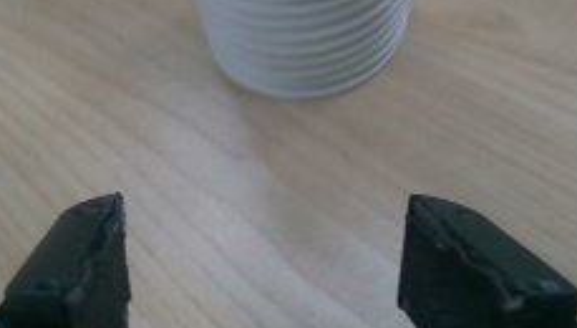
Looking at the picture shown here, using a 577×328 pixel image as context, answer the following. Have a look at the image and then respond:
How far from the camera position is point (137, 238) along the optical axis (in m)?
0.17

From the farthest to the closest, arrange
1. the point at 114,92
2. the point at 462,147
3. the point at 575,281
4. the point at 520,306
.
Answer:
the point at 114,92 > the point at 462,147 > the point at 575,281 > the point at 520,306

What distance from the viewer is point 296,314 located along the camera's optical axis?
0.15 m

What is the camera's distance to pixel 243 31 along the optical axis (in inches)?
6.61

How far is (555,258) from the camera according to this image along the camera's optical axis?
0.506 ft

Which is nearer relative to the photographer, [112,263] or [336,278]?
[112,263]

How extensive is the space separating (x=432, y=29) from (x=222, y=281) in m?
0.11

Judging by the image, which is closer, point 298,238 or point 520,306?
point 520,306

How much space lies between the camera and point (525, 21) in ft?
0.65

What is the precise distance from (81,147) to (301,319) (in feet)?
0.32

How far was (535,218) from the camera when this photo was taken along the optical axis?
0.16 metres

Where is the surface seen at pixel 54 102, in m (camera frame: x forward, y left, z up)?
(0.200, 0.089, 0.024)

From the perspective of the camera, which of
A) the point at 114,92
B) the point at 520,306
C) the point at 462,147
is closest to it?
the point at 520,306

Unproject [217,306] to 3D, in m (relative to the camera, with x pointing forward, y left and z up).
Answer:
(0.154, 0.020, -0.041)

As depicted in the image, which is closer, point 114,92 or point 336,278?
point 336,278

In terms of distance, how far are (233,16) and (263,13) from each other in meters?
0.01

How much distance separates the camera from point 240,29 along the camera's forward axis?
16.8cm

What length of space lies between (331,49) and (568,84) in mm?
75

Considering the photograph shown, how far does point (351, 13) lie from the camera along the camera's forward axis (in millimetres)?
163

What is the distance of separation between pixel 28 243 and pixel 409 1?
0.482 feet

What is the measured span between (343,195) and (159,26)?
0.337 ft

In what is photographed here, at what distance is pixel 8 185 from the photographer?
18.3cm

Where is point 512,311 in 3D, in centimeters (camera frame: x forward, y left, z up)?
(7.0, -2.7, -1.8)
